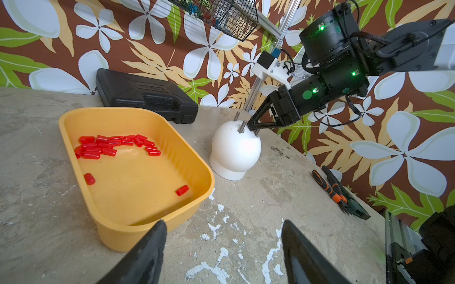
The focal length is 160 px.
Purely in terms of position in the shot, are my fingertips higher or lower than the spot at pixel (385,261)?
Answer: The fingertips are higher in the shot.
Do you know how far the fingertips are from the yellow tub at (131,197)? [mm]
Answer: Roughly 213 mm.
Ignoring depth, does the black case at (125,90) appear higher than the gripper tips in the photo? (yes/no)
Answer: Yes.
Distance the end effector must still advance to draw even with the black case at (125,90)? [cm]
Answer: 33.3 cm or so.
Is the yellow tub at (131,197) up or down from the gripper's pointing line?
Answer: Shift down.
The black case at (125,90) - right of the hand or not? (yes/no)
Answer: no
